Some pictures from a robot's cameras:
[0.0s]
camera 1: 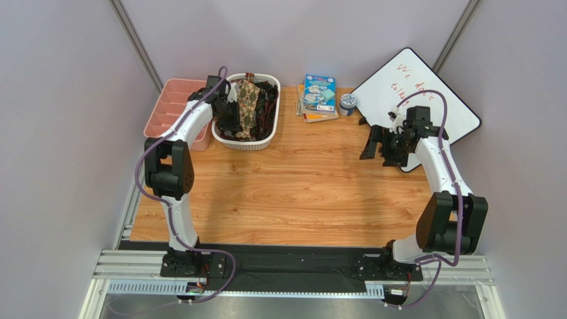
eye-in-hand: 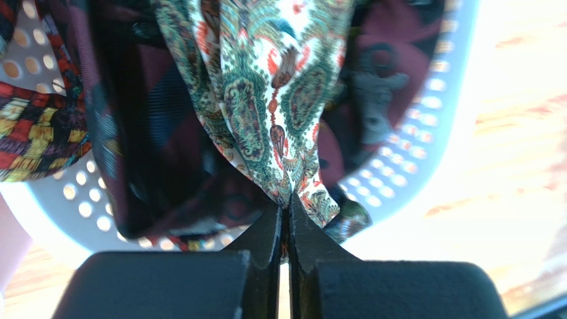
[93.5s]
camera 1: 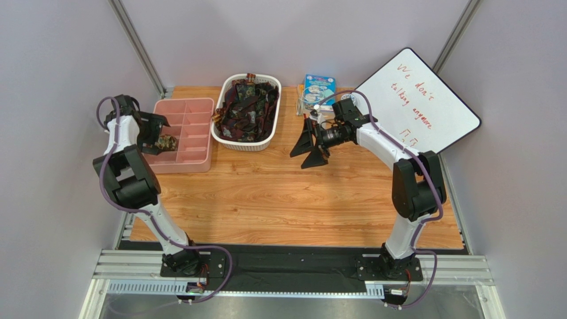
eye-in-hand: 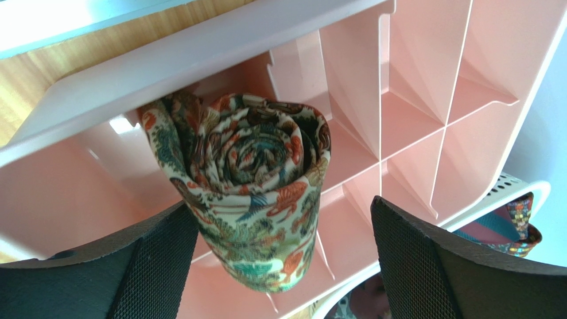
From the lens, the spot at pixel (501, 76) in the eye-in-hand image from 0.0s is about 0.29 m away.
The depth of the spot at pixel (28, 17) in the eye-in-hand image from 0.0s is 0.13 m.
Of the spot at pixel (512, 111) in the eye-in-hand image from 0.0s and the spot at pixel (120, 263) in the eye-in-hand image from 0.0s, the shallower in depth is the spot at pixel (120, 263) in the eye-in-hand image from 0.0s.
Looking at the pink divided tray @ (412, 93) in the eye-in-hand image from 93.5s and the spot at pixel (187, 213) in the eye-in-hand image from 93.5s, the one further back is the pink divided tray @ (412, 93) in the eye-in-hand image from 93.5s.
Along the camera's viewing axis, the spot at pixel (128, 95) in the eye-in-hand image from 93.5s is 0.09 m out.
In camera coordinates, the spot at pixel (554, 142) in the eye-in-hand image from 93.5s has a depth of 0.36 m.
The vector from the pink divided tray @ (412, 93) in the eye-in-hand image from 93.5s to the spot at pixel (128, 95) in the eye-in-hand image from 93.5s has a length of 0.21 m.
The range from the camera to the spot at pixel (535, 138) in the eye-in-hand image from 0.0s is 0.34 m.
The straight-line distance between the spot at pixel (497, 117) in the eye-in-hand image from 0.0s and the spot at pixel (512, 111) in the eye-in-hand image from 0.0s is 0.02 m.
